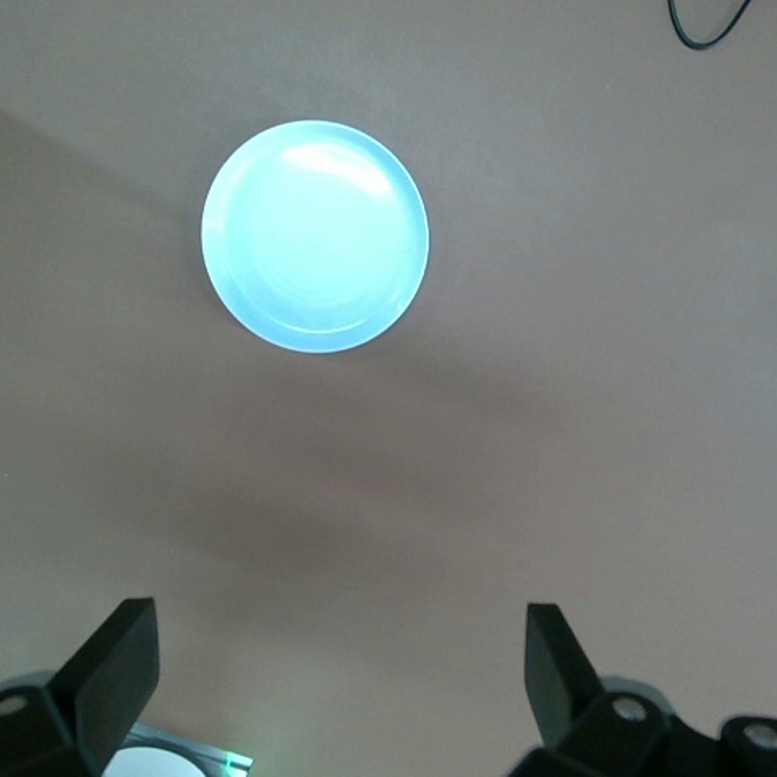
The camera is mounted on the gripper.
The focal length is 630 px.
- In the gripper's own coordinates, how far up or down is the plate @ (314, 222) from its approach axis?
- 15.7 centimeters up
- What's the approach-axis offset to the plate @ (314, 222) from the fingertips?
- 37.7 centimeters
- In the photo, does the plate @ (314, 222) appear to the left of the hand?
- yes
